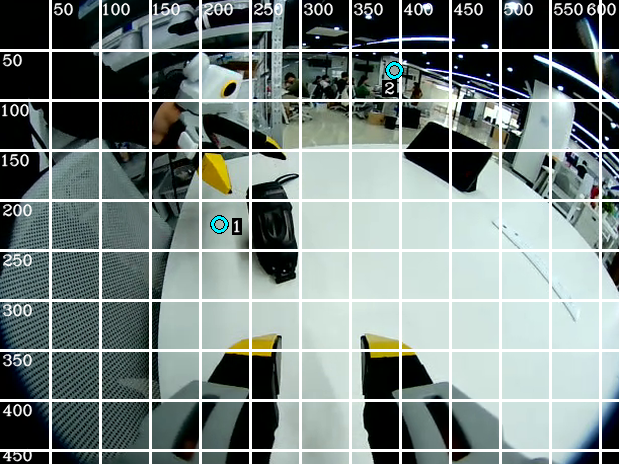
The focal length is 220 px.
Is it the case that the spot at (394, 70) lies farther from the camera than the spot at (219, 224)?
Yes
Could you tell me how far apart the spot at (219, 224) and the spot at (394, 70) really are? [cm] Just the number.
642.1
